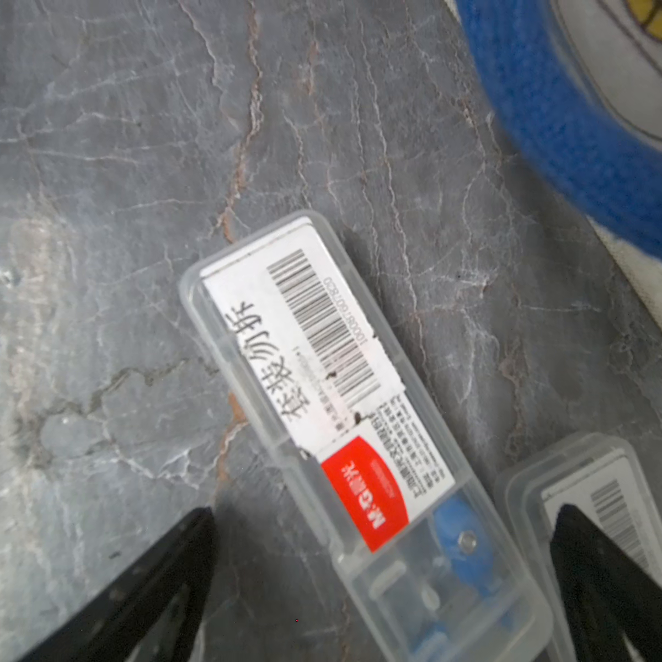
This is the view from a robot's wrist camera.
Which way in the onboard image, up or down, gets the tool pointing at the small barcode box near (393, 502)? up
